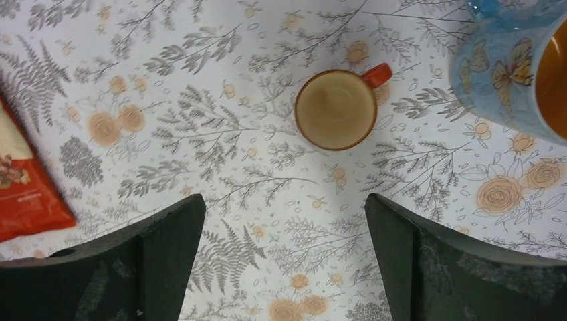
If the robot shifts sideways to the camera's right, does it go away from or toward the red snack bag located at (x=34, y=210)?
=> Away from.
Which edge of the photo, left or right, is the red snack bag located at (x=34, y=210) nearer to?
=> Left.
